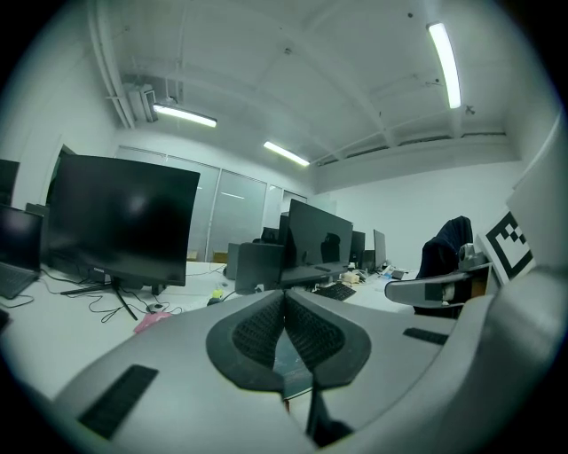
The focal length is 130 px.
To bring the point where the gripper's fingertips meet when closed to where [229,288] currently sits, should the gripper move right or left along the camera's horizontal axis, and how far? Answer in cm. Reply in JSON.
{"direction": "left", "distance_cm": 29.3}

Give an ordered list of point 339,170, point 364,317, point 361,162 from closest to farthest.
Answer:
point 364,317, point 361,162, point 339,170

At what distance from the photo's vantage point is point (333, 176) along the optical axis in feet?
14.019

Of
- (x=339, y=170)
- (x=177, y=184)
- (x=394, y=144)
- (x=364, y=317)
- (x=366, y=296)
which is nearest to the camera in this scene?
(x=364, y=317)

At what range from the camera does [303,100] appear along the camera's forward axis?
222.7 centimetres

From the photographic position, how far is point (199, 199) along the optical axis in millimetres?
2656

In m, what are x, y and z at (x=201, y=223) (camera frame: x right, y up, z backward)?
(-1.795, -0.002, -2.677)

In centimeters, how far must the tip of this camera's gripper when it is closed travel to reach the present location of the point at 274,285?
62.3

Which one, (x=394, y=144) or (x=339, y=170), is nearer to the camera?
(x=394, y=144)

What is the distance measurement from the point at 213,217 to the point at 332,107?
3.577 metres

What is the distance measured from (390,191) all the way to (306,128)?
265.0cm

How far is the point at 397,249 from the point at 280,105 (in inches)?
161.58

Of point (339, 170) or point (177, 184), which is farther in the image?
point (339, 170)

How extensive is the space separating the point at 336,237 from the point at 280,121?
11.076ft

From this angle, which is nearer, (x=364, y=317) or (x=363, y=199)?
(x=364, y=317)

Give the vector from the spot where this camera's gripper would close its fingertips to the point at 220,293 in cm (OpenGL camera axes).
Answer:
(-24.0, -20.6, -32.9)

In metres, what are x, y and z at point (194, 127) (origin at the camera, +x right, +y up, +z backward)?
(-2.123, 2.323, -2.475)

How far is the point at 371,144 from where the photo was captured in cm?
318.2

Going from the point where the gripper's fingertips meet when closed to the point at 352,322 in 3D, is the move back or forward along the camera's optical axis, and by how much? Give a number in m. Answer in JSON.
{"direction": "back", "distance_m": 0.056}

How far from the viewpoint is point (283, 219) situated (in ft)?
3.383

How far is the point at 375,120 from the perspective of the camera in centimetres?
207.2

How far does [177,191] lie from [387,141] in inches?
165.27

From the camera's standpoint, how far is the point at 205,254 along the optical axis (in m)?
2.711

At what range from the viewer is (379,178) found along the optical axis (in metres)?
3.036

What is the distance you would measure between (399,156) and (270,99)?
342.8cm

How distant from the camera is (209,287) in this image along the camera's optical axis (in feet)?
2.001

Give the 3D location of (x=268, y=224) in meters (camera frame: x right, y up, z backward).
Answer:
(-0.408, -0.026, -3.652)
